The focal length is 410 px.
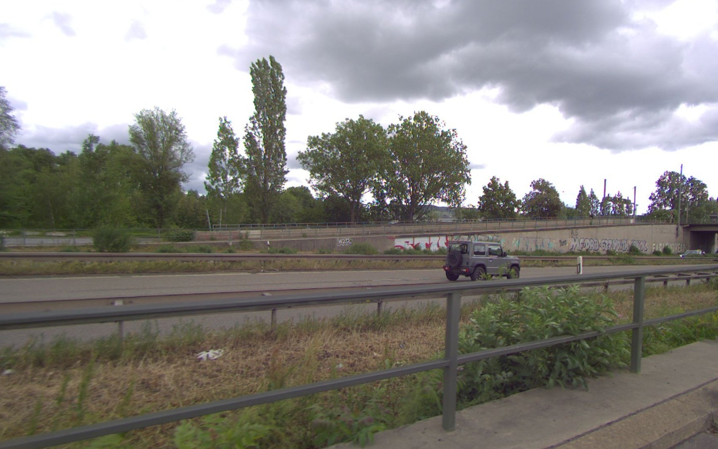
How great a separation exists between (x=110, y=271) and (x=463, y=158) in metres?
54.6

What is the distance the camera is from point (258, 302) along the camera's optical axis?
601 centimetres

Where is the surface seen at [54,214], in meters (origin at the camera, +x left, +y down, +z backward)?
(30.52, -0.94, -41.53)

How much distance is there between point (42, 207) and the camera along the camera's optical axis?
40.3 m

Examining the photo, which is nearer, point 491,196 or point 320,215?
point 320,215

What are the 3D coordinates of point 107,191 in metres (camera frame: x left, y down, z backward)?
(23.65, -2.92, -38.77)

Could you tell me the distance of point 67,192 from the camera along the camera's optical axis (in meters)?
38.7

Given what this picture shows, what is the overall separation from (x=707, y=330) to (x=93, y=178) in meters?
44.9

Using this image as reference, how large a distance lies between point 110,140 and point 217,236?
23251mm

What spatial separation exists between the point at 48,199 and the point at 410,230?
36.5 meters

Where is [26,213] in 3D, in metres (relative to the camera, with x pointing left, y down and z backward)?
(32.99, -1.04, -41.08)

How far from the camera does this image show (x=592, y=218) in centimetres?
7574

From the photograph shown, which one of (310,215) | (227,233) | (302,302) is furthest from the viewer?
(310,215)

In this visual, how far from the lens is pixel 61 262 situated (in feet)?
47.5

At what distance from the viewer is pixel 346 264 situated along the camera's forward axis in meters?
20.3

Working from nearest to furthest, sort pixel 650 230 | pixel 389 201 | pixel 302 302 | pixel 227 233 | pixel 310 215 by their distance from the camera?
pixel 302 302, pixel 227 233, pixel 310 215, pixel 389 201, pixel 650 230

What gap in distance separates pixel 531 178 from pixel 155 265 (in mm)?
71094

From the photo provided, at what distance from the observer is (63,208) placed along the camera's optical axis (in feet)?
137

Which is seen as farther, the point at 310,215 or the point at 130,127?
the point at 310,215

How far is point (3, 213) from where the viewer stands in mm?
35143

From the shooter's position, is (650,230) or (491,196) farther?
(650,230)

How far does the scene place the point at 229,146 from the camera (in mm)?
51547

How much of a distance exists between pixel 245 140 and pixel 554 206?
5480 centimetres
